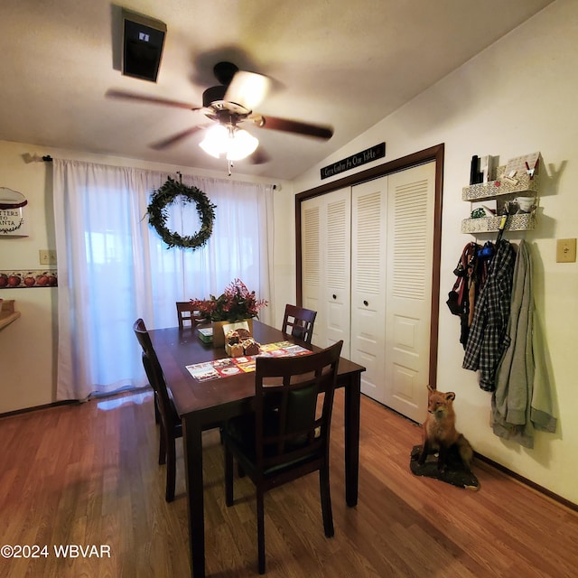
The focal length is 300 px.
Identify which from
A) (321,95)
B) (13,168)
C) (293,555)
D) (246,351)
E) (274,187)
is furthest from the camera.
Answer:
(274,187)

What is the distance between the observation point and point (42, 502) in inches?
65.9

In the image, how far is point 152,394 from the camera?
308cm

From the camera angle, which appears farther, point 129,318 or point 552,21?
point 129,318

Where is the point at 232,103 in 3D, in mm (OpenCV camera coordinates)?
(-296, -972, 1582)

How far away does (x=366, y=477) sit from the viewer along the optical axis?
186 centimetres

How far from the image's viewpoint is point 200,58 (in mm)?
1672

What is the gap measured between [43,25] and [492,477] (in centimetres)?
345

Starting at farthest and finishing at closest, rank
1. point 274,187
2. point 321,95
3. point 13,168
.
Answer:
point 274,187 → point 13,168 → point 321,95

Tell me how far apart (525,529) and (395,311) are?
1.50 m

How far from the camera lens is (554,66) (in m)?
1.55

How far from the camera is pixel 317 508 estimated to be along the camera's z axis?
1638 mm

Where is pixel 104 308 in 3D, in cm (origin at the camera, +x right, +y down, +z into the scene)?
(-177, 19, 290)

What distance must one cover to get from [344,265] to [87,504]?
2647 millimetres

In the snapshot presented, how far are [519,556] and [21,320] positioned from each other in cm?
375

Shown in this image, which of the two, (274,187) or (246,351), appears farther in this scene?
(274,187)

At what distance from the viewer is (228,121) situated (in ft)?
5.57

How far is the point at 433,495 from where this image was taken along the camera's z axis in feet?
5.64

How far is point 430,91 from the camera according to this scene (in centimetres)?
213

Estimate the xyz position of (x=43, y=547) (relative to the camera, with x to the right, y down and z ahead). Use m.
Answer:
(-1.15, 1.21, 1.42)

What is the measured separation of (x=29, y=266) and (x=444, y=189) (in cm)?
347

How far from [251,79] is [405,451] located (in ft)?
8.05
